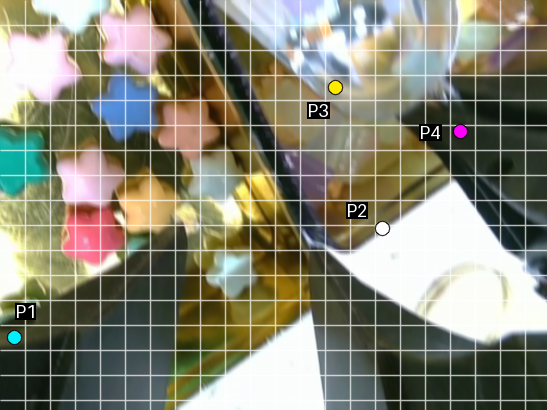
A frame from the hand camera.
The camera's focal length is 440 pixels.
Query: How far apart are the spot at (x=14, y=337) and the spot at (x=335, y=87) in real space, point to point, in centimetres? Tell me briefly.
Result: About 12.1 centimetres apart.
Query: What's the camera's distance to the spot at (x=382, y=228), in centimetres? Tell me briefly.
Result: Estimated at 17.9 centimetres.
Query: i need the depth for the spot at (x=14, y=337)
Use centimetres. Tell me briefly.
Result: 7.3 centimetres, roughly.
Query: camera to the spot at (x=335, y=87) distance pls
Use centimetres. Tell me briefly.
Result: 15.3 centimetres, roughly.
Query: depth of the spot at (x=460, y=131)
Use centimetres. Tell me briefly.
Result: Roughly 14.6 centimetres.
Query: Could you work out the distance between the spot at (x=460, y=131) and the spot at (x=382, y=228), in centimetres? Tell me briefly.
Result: About 5.1 centimetres, straight-line.
